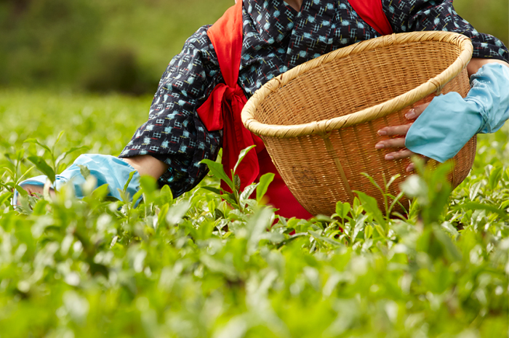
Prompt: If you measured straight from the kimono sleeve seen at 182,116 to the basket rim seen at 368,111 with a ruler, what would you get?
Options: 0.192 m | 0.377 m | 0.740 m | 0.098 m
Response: 0.377 m

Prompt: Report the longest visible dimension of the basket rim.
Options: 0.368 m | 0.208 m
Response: 0.368 m

